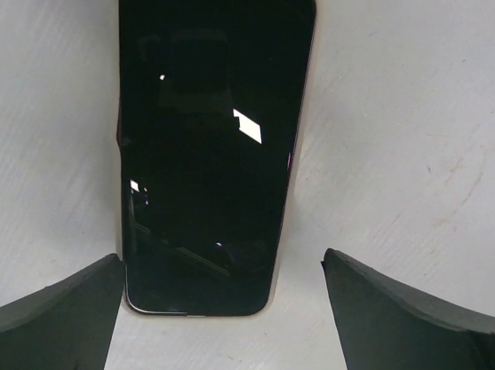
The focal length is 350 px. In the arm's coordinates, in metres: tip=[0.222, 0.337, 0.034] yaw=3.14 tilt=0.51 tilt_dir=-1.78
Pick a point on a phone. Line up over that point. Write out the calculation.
Phone: at (214, 68)
Spot straight below the gripper: (220, 245)
Offset right in the picture ≈ -0.002 m
Offset up in the picture ≈ 0.076 m
Picture right, in the arm's axes = (cos(yaw), sin(yaw)) = (cos(3.14), sin(3.14)) = (-1.000, 0.002)
Picture up, in the arm's axes = (-sin(yaw), cos(yaw)) = (-0.002, -1.000)
Move = offset right × picture right + offset up × picture up = -0.002 × (-1.000, 0.002) + 0.076 × (-0.002, -1.000) = (0.002, -0.076) m
New position = tip + move = (0.222, 0.337) + (0.002, -0.076) = (0.224, 0.261) m
Length of the move = √(0.002² + (-0.076)²) = 0.076 m
Already lined up (within 0.02 m)? 0.076 ≥ 0.02, so no
